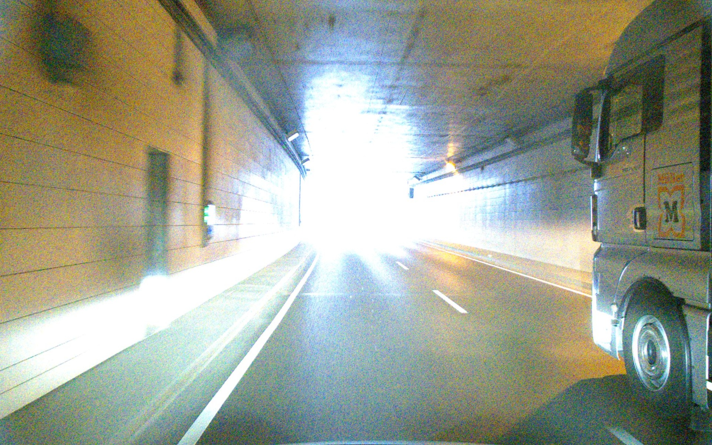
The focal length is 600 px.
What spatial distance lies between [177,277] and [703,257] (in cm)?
648

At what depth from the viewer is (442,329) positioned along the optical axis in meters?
8.48

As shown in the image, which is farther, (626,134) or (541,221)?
(541,221)

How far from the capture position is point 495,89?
49.6 feet

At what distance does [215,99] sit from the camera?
10.2m

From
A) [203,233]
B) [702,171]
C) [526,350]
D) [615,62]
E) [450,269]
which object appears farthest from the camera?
[450,269]

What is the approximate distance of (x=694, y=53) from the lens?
4.41 meters

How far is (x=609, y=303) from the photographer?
583cm

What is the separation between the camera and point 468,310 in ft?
33.6

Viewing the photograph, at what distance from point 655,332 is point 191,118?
6.63m

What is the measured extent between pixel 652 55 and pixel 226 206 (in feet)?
27.0

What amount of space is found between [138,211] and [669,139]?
5.24 metres

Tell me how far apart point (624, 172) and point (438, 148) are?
23.1 metres

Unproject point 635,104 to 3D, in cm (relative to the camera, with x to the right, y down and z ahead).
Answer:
(259, -104, 568)

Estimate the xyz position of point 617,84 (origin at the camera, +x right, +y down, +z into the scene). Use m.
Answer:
(2.51, -1.25, 5.87)

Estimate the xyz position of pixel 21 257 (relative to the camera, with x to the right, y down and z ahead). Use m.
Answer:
(-2.40, 0.26, 4.23)

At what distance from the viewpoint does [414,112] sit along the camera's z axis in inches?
729

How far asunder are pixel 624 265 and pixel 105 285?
486 cm

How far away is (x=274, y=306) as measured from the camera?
10570 millimetres

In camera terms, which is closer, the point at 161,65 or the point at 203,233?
the point at 161,65

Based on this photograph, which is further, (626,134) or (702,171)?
(626,134)

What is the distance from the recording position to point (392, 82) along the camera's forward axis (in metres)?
14.4

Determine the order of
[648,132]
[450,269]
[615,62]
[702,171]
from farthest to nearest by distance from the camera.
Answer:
[450,269] → [615,62] → [648,132] → [702,171]
